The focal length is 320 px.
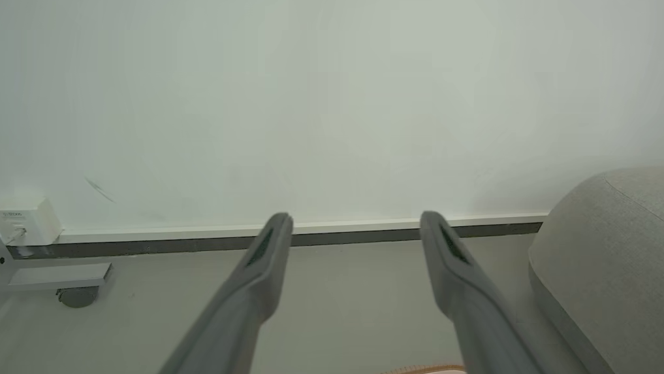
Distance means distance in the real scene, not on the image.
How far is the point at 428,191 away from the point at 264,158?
386mm

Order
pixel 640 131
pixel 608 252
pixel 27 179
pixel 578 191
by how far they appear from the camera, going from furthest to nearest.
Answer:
pixel 640 131 → pixel 27 179 → pixel 578 191 → pixel 608 252

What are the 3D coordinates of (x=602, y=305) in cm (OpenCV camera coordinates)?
(42.2, 18.5, 45.4)

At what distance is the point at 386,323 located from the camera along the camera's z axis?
0.614 m

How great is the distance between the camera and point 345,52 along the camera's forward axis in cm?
56.6

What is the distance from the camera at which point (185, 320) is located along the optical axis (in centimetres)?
59.9

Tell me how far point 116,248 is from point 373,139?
1.984ft

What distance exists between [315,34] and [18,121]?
0.537 metres

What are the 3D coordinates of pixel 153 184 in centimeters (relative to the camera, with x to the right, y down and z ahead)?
(-35.8, -0.4, 65.2)

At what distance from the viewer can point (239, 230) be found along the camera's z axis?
0.728 m

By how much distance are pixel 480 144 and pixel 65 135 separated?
821mm

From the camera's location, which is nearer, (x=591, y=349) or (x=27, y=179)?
(x=591, y=349)

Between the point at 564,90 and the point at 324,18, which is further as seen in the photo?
the point at 564,90

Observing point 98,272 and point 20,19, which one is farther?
point 98,272

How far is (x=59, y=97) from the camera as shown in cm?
54.6

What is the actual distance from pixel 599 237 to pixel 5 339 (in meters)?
1.017

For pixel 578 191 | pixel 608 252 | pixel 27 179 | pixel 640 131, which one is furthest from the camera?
pixel 640 131

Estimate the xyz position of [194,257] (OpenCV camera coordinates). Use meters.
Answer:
(-0.310, 0.162, 0.731)

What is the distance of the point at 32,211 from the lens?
0.599m

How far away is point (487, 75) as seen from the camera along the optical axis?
0.617 m

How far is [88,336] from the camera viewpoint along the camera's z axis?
56.0cm

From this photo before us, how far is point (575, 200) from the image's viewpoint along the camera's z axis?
1.732 feet

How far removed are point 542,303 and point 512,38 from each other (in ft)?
1.700
